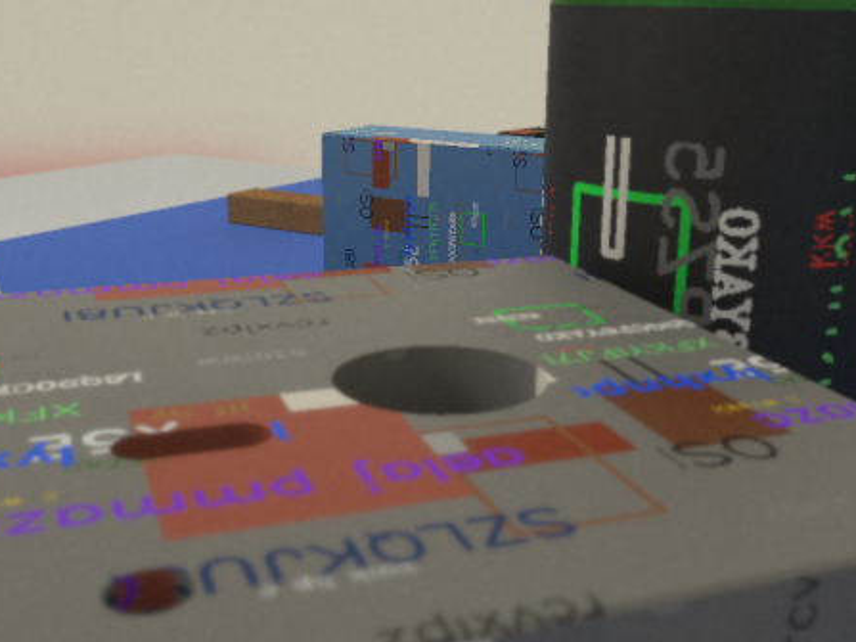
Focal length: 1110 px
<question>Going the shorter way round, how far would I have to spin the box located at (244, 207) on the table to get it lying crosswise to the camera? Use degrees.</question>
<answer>31 degrees.</answer>
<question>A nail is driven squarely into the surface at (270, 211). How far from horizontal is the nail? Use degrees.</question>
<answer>0 degrees.</answer>
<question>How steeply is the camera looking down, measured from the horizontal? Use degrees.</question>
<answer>16 degrees.</answer>
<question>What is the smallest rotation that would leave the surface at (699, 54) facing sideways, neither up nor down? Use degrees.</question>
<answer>0 degrees.</answer>
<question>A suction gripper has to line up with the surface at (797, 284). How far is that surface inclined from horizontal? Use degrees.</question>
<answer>90 degrees.</answer>
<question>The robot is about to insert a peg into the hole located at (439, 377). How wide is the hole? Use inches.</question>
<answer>1.0 inches.</answer>
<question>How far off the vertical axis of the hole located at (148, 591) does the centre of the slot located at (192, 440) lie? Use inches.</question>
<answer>1.1 inches.</answer>
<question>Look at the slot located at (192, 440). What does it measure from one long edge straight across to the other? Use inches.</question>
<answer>0.3 inches.</answer>
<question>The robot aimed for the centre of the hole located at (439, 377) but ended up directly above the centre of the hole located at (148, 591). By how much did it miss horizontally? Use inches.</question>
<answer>2.1 inches.</answer>
